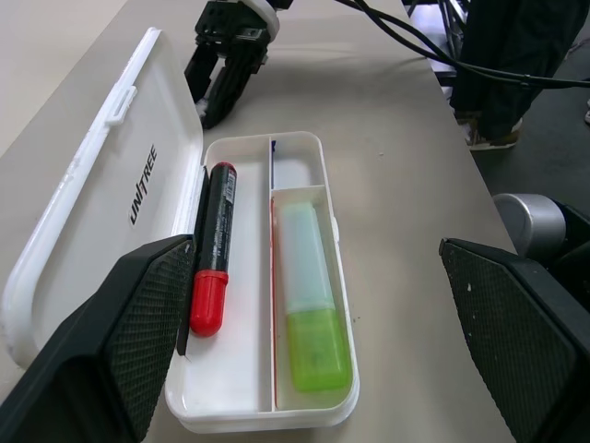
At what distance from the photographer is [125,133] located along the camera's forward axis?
16.3 centimetres

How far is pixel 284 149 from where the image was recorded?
0.926 ft

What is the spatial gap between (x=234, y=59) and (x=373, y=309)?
0.776ft

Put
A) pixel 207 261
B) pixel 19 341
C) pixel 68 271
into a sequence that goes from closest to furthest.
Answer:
pixel 19 341
pixel 68 271
pixel 207 261

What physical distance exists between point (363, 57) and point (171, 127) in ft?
0.773

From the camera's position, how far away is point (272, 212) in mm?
236

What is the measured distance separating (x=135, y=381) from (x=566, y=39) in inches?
50.58

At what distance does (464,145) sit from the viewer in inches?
10.79

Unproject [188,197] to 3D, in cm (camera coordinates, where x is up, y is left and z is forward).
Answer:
(1.7, 6.9, 23.5)

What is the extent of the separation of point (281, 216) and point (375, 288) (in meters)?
0.076

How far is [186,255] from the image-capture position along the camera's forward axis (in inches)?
3.86

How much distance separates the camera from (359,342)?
0.593 feet

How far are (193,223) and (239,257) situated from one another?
35mm

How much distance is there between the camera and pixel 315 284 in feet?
0.644

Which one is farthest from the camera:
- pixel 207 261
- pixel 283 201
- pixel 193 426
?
pixel 283 201

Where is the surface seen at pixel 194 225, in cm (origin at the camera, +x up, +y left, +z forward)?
(-0.1, 6.1, 22.4)

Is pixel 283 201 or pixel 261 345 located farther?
pixel 283 201

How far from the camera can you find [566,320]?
60 mm

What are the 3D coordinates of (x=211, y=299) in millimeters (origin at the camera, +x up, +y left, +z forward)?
(-39, 42, 186)

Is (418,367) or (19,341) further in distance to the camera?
(418,367)

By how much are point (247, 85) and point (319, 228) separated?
7.50 inches

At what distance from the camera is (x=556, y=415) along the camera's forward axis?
6.1 cm

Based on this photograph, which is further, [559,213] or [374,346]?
[559,213]
